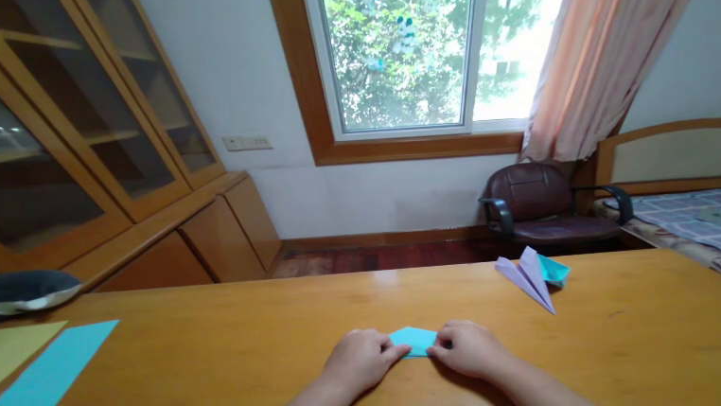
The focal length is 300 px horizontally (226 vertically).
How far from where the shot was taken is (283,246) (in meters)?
2.048

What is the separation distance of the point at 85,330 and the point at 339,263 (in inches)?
56.56

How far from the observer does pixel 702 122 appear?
1.467m

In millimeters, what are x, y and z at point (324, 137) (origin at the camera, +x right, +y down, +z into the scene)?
(-176, -431, 1728)

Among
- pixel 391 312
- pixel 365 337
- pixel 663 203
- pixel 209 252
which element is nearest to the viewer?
pixel 365 337

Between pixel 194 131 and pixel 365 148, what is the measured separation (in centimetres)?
82.9

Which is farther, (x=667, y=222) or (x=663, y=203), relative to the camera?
(x=663, y=203)

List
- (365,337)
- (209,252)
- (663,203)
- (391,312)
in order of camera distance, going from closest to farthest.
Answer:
(365,337) → (391,312) → (209,252) → (663,203)

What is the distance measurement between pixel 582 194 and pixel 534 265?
4.687 ft

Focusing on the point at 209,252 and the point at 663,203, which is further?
the point at 663,203

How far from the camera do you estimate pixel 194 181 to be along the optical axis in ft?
4.903

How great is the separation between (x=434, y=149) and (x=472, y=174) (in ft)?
1.029

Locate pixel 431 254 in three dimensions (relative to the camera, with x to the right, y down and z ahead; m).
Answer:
(0.474, 0.461, 1.904)

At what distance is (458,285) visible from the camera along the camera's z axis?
1.744ft

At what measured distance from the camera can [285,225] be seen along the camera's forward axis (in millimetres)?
2019

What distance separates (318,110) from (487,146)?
36.36 inches

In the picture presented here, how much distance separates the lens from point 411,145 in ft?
5.717

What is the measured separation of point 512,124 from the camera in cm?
166.3

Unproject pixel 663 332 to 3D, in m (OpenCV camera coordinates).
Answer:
(0.449, 0.247, 0.349)

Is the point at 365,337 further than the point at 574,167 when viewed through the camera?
No

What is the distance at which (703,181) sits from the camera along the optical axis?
5.235 ft

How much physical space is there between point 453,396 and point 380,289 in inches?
10.94

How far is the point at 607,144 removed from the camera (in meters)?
1.594
